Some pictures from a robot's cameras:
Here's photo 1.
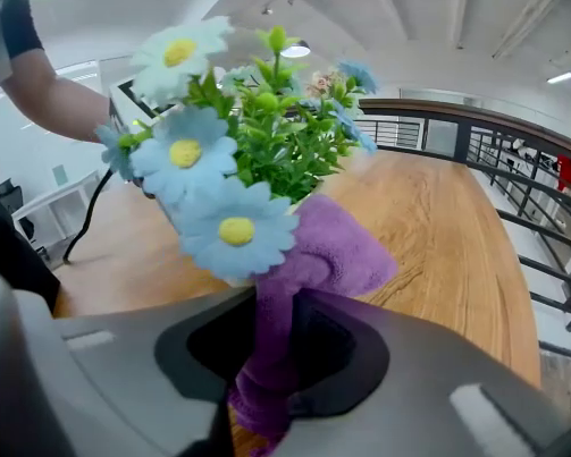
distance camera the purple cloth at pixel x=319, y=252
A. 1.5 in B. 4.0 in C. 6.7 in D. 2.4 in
B
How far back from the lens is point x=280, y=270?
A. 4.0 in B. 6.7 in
A
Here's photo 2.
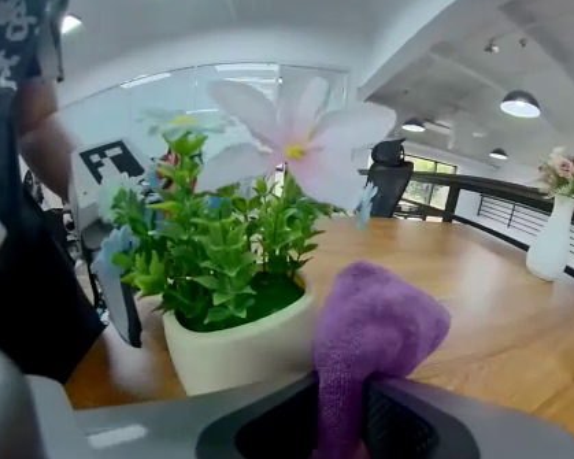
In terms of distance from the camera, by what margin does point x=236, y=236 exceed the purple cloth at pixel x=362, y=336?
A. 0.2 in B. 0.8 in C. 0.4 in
B
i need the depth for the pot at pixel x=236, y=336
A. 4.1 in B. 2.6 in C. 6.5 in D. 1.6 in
A
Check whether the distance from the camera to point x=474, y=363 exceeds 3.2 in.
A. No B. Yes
B
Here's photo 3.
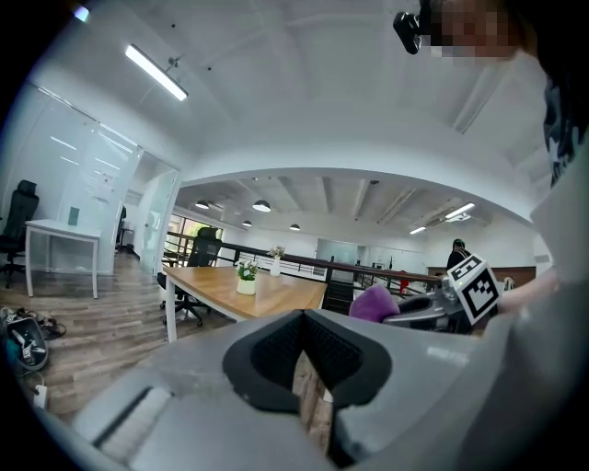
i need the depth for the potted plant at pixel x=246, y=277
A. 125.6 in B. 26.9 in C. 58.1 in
B
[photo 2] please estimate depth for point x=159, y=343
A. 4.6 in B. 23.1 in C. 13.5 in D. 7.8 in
D
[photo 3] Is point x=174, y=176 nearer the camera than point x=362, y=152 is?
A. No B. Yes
A
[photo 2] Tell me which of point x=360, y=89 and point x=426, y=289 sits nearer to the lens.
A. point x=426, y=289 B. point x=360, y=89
A
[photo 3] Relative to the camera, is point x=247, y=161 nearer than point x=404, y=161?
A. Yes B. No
B
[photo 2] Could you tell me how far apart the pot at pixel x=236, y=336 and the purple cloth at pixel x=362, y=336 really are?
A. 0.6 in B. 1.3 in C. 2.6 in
C
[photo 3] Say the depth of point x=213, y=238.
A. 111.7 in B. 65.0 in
B
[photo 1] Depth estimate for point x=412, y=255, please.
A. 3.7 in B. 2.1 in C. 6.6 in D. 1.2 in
C
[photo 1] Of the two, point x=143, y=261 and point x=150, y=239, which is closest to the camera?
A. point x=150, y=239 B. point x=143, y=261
B
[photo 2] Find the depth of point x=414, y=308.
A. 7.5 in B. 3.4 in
B
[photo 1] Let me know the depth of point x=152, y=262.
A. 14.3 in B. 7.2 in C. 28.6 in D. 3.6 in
B
